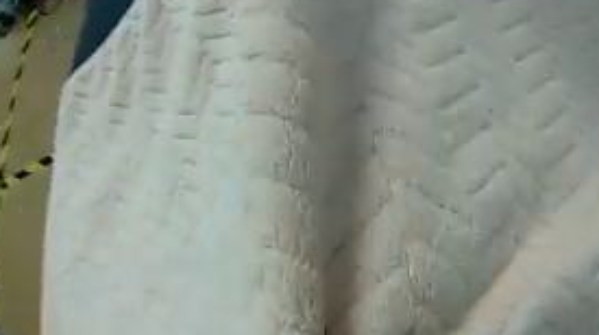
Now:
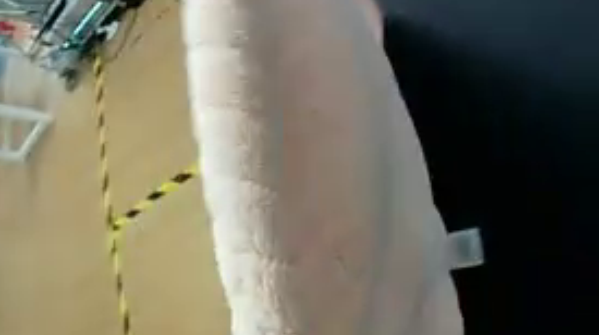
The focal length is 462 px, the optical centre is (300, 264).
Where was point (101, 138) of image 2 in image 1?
[13, 91]
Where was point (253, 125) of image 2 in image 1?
moved
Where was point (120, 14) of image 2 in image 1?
out of view
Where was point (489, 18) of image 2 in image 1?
out of view
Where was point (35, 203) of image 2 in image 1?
out of view
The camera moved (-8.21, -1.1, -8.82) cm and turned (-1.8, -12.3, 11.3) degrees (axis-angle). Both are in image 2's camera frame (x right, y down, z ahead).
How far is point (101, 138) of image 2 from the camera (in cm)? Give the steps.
In image 1: (13, 91)
Lens distortion: too large to triangulate
Depth by eye ≈ 197.4 cm
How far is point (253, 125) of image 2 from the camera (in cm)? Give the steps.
In image 1: it moved, so can't triangulate
Depth by eye ≈ 10.9 cm
